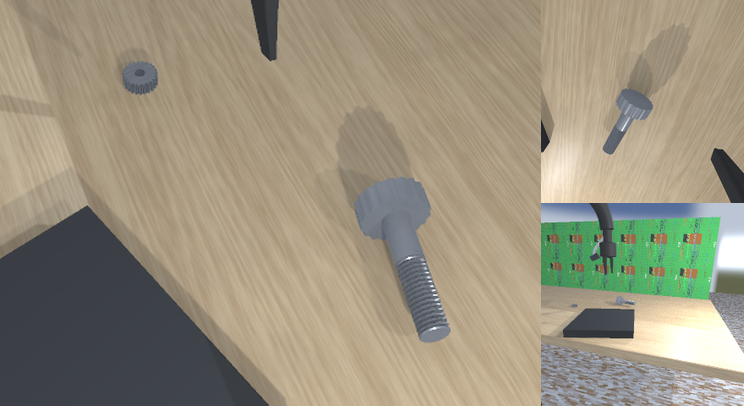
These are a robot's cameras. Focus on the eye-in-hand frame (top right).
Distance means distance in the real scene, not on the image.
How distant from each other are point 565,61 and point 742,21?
0.23m

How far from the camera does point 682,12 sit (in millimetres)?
204

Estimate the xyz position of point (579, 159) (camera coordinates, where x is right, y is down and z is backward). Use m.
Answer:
(-0.117, 0.107, -0.314)

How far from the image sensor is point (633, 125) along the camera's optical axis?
0.917 ft

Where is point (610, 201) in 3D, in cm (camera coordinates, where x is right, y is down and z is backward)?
(-6.9, 22.1, -37.7)

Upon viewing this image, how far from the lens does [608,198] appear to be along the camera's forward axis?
0.37 m

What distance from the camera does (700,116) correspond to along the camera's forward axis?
27.4cm

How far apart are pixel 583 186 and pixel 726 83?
32.9 cm

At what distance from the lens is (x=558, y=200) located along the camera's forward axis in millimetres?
373

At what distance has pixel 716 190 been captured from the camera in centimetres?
36.2

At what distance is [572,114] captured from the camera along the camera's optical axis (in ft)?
0.88

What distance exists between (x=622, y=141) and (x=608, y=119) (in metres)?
0.05

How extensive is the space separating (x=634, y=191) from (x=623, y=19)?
0.33 metres

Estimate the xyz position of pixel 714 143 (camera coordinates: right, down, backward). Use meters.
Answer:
(0.124, 0.073, -0.301)

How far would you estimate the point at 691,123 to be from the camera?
280 millimetres

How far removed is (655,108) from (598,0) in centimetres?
16.1

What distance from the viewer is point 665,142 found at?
0.30m
